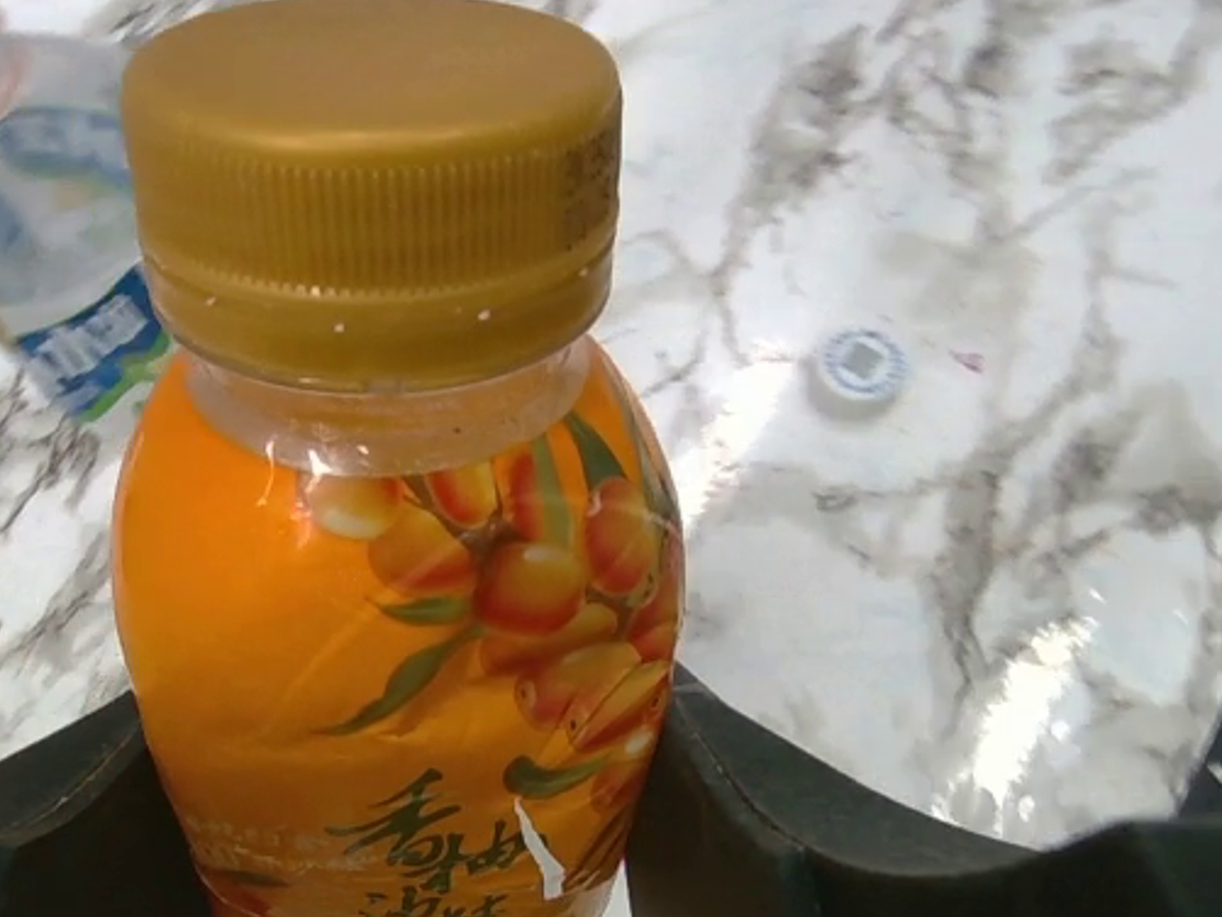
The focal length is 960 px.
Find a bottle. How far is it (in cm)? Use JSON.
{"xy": [398, 542], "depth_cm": 7.7}
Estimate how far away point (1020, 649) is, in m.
0.289
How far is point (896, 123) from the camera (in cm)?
35.9
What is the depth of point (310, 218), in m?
0.062
